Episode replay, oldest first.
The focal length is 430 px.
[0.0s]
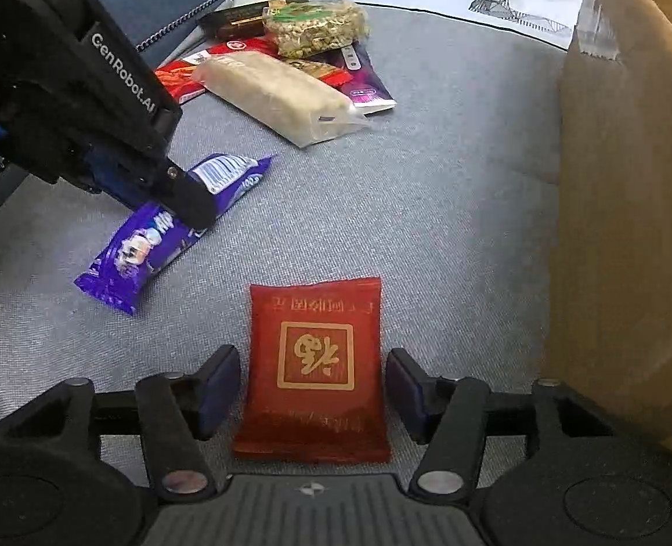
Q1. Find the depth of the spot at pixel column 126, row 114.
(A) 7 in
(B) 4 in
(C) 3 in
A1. B

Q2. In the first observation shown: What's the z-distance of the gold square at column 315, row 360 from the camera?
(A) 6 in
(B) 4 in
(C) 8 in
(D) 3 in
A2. A

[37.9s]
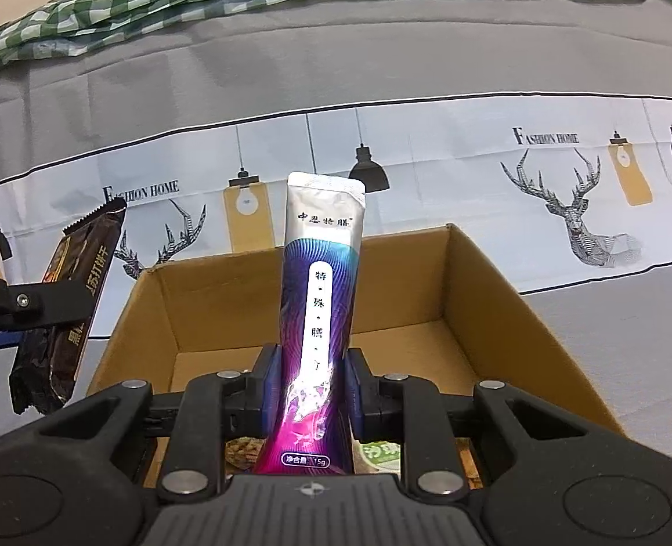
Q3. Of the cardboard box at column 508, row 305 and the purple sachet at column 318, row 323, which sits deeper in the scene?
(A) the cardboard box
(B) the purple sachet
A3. A

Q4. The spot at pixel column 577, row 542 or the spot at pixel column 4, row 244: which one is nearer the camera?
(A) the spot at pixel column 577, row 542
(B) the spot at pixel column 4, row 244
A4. A

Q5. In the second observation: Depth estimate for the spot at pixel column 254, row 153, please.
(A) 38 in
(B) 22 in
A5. B

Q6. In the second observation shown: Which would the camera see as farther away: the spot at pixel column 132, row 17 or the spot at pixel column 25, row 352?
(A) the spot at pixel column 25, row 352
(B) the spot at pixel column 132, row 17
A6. B

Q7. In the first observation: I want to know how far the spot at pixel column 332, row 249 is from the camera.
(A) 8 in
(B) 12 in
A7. A

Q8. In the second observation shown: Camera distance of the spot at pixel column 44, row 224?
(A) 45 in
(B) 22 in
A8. B

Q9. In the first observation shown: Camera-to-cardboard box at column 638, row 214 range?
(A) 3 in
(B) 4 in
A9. B

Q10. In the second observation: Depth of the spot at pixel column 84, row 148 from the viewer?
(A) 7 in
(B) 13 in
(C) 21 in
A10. C

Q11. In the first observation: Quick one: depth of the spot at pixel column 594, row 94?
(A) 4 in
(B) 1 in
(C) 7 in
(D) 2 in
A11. C

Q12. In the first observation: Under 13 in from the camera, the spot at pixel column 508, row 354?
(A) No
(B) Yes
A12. B

